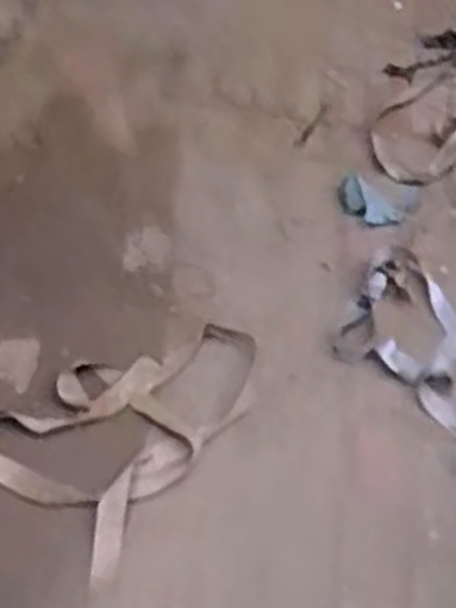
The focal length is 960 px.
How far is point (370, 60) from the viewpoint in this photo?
240.8 centimetres

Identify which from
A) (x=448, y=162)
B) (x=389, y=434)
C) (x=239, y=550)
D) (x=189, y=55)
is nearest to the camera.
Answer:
(x=239, y=550)

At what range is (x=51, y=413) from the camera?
1812 mm

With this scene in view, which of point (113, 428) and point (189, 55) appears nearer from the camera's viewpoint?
point (113, 428)

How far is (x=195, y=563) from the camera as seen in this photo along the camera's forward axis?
5.318 feet

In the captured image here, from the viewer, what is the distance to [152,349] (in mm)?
1886

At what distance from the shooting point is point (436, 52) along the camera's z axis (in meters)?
2.417

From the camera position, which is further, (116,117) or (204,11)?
(204,11)

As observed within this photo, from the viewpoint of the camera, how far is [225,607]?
1588 mm

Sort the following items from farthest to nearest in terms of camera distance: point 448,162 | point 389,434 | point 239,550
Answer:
1. point 448,162
2. point 389,434
3. point 239,550

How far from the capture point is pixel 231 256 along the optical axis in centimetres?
206.4

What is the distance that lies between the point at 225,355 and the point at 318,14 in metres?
1.145

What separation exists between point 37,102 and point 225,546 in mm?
1201

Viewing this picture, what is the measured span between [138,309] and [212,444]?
0.358 meters

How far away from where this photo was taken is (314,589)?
5.325 feet

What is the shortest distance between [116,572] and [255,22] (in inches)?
62.24

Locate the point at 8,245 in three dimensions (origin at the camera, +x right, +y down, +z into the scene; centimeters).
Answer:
(-47.8, -12.9, 210.1)

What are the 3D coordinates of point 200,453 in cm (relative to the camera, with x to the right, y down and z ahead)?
(-4.9, 26.8, 173.0)

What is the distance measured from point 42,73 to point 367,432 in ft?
3.886

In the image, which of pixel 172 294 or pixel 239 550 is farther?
pixel 172 294

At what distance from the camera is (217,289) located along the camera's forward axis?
6.568ft

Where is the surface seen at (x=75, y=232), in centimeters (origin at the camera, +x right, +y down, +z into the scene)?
(-33.5, -15.8, 211.2)

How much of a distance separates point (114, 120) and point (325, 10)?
2.337 feet
